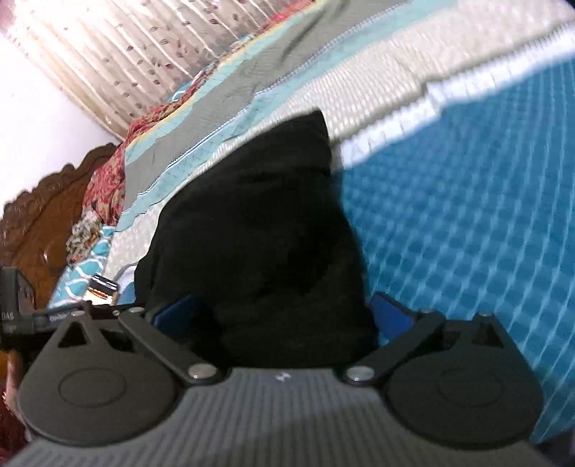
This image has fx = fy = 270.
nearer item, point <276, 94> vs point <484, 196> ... point <484, 196>
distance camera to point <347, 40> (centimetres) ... 36
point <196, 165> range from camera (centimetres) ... 56
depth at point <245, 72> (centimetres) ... 54
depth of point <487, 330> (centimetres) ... 7
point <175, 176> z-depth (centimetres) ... 61
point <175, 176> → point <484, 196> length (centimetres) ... 64
